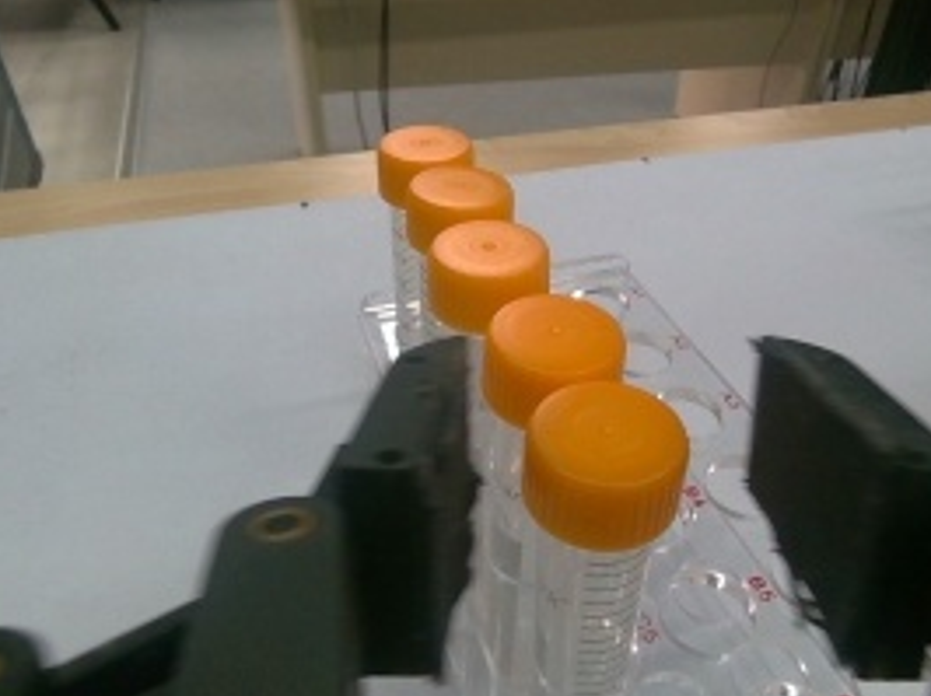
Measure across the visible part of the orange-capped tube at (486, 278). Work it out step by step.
Physical size ≈ 2.0 cm
Edge pixels: (428, 278), (547, 278)
Size in the image = 547 - 428 = 119 px
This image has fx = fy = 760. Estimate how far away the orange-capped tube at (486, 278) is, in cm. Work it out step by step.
Depth = focal length * physical size / size in the image = 760 * 2.0 / 119 = 12.8 cm
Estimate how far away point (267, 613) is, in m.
0.06
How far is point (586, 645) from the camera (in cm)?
11.1
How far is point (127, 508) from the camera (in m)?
0.23
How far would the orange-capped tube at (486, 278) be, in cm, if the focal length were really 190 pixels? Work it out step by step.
Depth = focal length * physical size / size in the image = 190 * 2.0 / 119 = 3.2 cm
